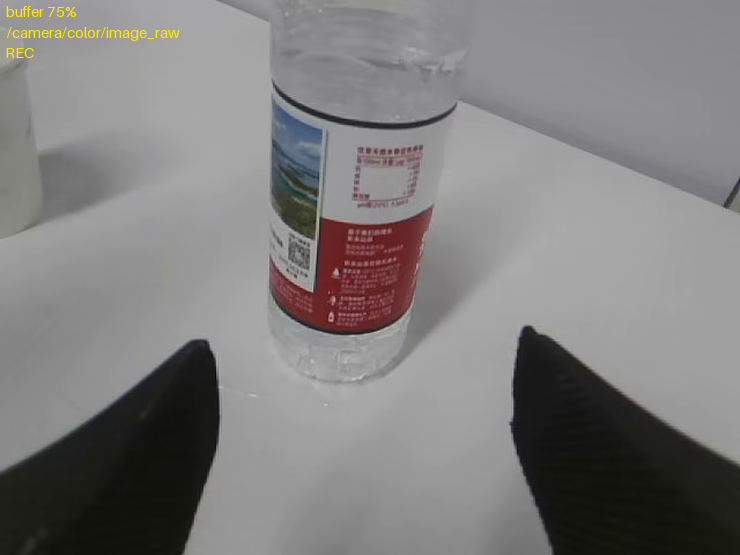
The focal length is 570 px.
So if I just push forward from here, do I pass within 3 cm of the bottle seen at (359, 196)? yes
